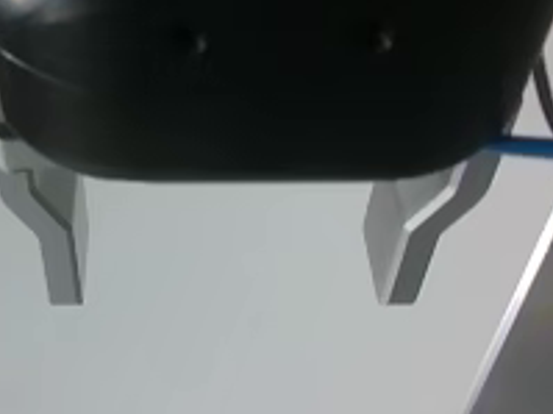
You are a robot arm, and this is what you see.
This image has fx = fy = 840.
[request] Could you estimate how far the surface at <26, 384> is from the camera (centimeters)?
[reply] Approximately 98.9 centimeters
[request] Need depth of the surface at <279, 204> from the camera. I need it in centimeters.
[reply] Approximately 102.0 centimeters
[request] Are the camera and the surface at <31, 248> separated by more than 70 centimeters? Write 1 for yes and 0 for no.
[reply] 1
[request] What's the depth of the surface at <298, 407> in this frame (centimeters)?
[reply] Approximately 90.4 centimeters
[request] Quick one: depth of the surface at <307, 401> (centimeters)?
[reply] Approximately 90.5 centimeters
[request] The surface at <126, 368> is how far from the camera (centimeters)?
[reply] Approximately 97.0 centimeters
